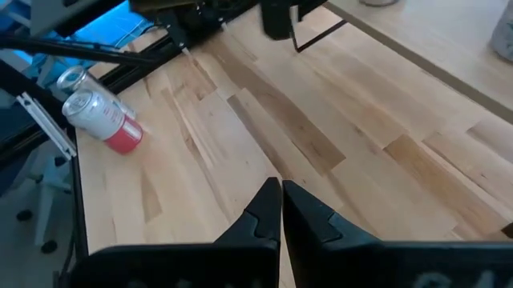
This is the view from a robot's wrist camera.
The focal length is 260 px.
The estimated width of the can at (93, 114) is 0.063 m.
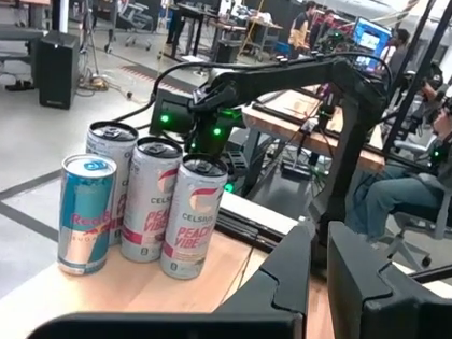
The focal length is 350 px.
The estimated width of the silver can at (202, 172) is 0.053 m.
